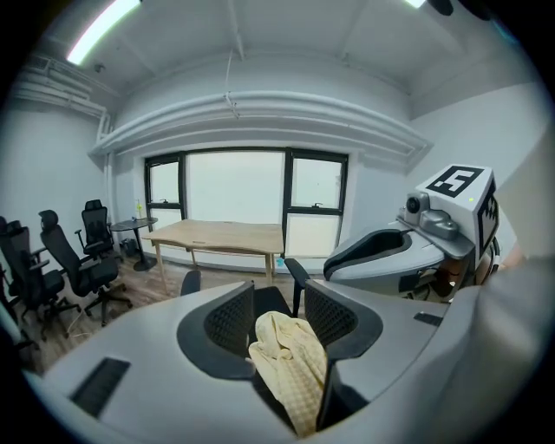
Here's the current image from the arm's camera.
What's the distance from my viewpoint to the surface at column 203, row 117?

1.23 m

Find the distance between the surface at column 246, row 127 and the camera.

1.51 m

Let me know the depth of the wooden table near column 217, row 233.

1.32 m

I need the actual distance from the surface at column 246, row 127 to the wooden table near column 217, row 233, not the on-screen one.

1.42 m

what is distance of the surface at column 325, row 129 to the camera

1.52 m

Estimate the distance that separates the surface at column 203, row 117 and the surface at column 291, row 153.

1.32 m

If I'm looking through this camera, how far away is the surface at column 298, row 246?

2.28 m

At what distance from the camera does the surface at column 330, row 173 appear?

2.01 m

